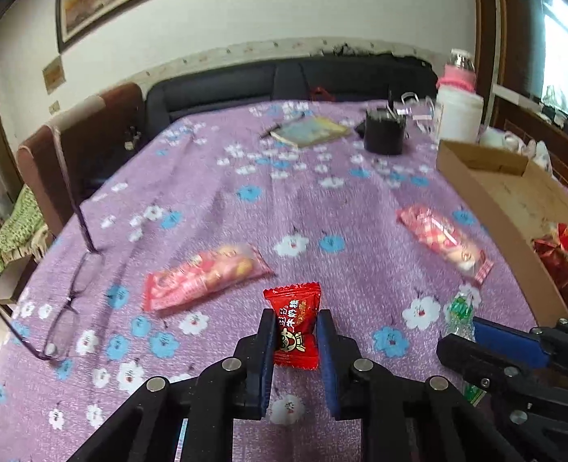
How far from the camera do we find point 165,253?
0.661ft

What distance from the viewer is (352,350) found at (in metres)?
0.085

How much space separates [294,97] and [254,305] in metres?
1.282

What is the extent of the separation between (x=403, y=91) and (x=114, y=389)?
63.00 inches

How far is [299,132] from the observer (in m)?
0.378

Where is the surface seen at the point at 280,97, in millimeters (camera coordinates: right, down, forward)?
(-24, -718, 1208)

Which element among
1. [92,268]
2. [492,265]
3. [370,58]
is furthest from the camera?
[370,58]

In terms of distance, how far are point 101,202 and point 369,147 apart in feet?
1.270

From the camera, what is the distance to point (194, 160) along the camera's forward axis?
344 millimetres

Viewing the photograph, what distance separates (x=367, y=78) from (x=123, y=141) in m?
1.447

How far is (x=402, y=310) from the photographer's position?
14.7 cm

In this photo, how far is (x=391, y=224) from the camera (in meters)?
0.204

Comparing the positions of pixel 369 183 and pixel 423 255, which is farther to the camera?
pixel 369 183

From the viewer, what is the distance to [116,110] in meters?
1.115

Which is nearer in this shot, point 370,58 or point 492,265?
point 492,265

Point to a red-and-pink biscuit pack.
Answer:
(205, 275)

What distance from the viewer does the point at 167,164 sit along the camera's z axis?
347 mm

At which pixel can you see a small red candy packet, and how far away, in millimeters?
(296, 324), 111 millimeters

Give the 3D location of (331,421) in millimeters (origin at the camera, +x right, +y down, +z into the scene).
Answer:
(24, 98, 100)
